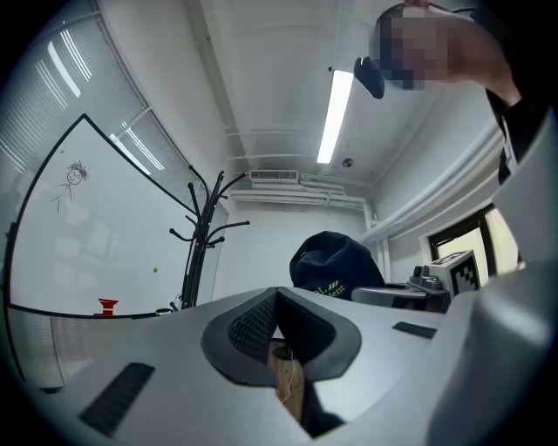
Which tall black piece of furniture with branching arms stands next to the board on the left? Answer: Coatrack
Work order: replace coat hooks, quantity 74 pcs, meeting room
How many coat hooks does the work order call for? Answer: 74 pcs
Where along the depth axis is pixel 342,329, counting from the camera? Answer: 46 millimeters
What is the distance between the camera and the rack near 200,249? Answer: 494 millimeters
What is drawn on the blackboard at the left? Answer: It's a whiteboard, with a stick figure
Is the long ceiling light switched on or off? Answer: On
How far off is the spot near 336,261 from the rack near 200,249? Answer: 521 millimeters
